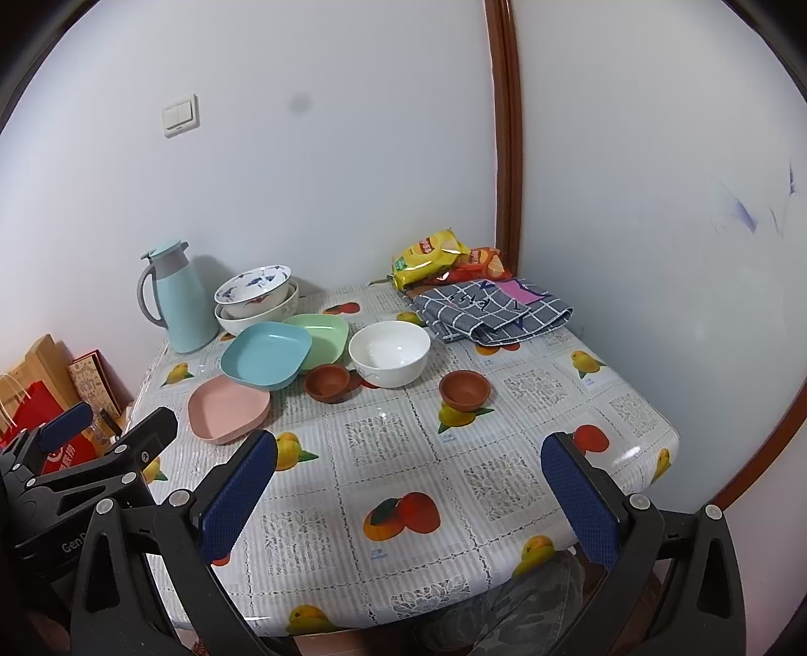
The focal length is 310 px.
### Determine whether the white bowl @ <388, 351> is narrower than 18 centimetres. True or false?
True.

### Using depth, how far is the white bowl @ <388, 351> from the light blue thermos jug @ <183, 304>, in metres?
~0.452 metres.

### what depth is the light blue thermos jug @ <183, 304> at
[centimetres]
~52.5 centimetres.

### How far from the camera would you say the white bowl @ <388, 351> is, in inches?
~20.1 inches.

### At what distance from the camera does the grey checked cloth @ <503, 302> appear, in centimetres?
~59.8 centimetres.

